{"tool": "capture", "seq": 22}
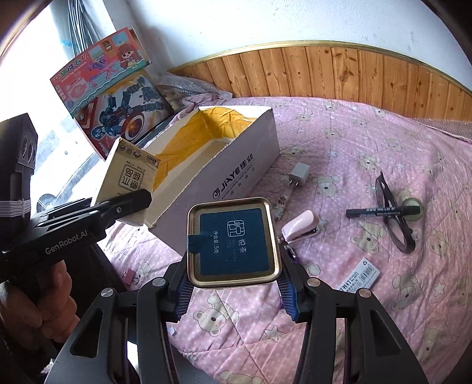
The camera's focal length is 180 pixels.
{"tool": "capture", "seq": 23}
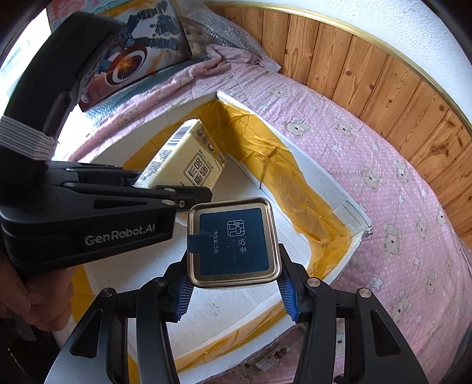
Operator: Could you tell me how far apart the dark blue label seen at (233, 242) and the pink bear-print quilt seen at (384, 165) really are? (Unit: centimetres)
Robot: 39.9
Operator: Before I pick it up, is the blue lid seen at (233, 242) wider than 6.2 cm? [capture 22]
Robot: No.
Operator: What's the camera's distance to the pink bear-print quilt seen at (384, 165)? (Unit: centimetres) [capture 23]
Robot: 29.6
